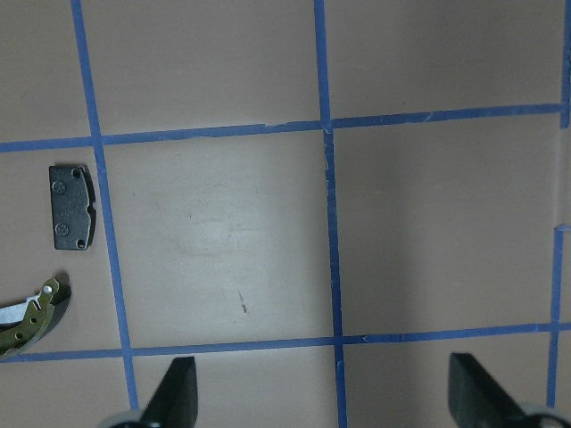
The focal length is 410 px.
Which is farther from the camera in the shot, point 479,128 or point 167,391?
point 479,128

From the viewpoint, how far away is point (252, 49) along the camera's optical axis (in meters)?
0.416

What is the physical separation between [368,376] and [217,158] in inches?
11.79

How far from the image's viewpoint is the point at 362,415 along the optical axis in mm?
484

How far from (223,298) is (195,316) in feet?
0.128

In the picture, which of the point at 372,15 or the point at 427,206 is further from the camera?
the point at 427,206

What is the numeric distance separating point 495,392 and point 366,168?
33.4 centimetres

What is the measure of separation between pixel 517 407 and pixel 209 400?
17.13 inches

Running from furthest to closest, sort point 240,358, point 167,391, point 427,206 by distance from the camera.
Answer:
point 240,358 → point 427,206 → point 167,391

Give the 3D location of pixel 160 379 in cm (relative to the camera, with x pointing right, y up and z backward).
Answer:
(-14.8, -19.0, -48.0)

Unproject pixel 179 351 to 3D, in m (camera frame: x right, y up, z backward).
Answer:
(-0.124, -0.156, -0.474)

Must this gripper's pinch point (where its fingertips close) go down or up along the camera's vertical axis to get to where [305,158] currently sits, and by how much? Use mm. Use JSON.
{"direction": "up", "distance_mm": 118}

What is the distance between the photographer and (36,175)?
0.441 meters

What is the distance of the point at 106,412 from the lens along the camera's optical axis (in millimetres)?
489

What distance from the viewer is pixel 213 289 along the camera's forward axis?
1.510 ft

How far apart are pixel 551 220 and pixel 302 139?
0.280 m

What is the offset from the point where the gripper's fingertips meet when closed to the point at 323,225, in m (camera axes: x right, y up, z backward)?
(0.026, 0.047, -0.285)

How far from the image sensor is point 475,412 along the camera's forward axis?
124mm

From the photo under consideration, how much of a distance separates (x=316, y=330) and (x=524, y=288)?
0.765 feet

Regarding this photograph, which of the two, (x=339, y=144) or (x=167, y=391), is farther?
(x=339, y=144)

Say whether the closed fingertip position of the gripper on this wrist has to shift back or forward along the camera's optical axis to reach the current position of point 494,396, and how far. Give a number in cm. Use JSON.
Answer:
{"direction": "back", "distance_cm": 4.5}

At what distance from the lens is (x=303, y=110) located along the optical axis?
0.425 meters

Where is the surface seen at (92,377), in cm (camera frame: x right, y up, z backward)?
(-22.8, -18.9, -48.1)

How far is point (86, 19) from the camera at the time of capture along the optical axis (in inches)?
16.27

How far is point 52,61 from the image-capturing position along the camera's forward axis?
0.421 meters

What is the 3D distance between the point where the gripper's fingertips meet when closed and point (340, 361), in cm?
33.4

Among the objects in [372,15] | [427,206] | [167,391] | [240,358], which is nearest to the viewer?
[167,391]
